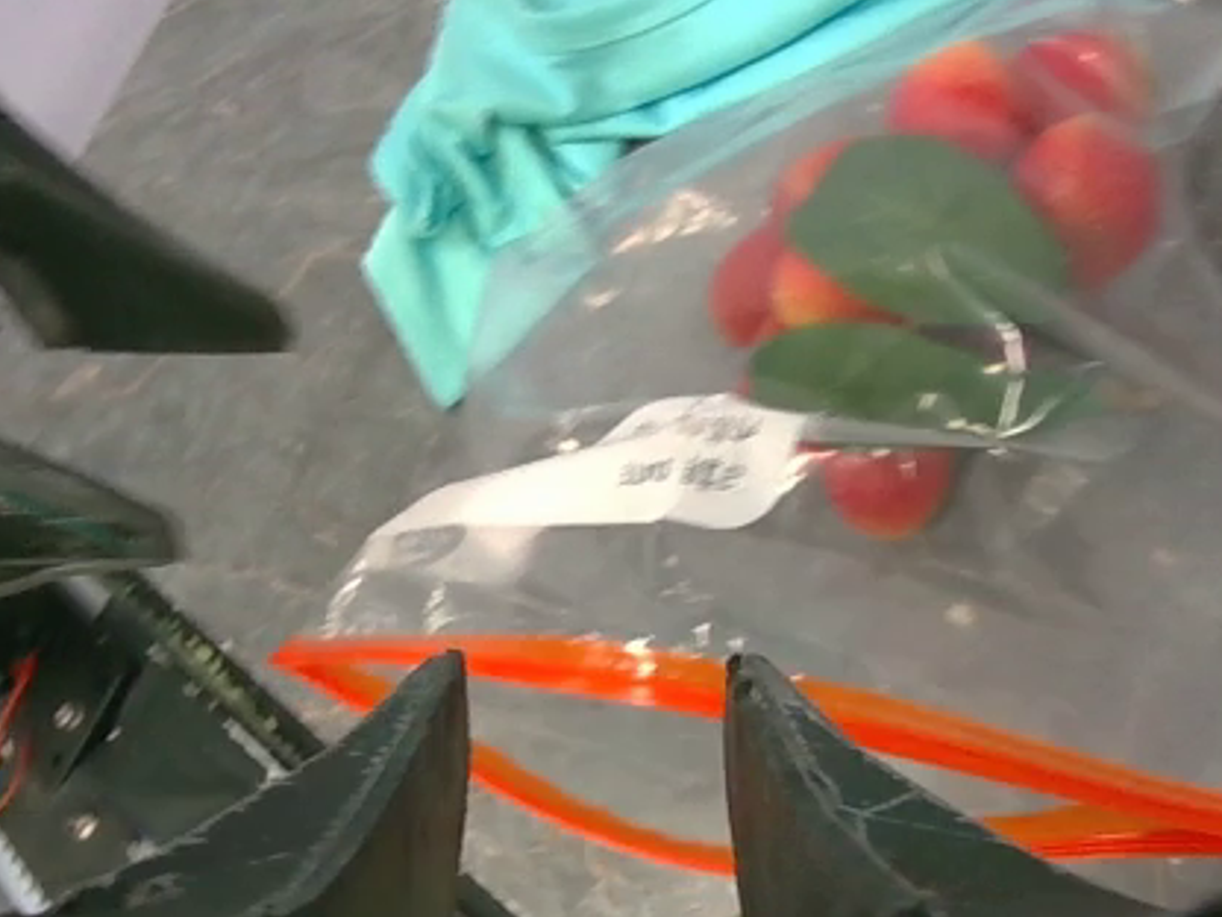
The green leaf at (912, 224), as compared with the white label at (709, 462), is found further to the right in the image.
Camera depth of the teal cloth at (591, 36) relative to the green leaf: farther.
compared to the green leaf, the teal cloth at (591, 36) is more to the left in this shot.
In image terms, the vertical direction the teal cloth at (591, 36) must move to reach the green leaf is down.
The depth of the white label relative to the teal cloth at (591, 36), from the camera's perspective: closer.
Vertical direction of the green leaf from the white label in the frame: up
